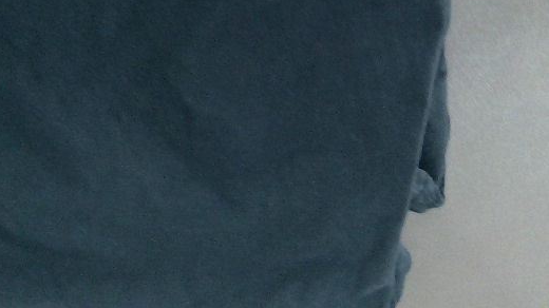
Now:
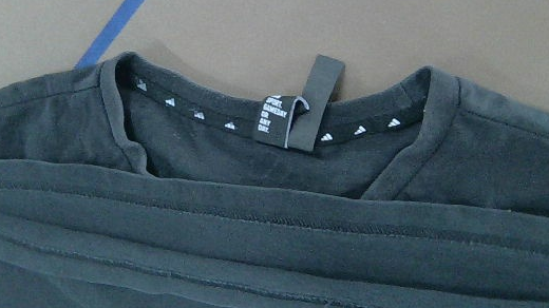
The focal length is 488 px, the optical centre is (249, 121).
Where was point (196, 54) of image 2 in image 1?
out of view
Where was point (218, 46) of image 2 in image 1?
out of view
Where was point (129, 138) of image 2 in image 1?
out of view
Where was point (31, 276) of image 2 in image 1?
out of view
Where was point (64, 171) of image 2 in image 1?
out of view
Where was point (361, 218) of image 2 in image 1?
out of view
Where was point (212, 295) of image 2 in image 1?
out of view
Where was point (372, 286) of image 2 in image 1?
out of view
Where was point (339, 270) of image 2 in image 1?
out of view
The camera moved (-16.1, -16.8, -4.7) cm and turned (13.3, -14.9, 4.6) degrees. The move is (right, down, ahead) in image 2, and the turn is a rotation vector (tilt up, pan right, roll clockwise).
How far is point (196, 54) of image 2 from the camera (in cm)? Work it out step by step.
In image 1: out of view, so can't triangulate
Depth by eye ~ 29.6 cm
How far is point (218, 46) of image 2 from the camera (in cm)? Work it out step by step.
In image 1: out of view, so can't triangulate
Depth by eye ~ 29.3 cm
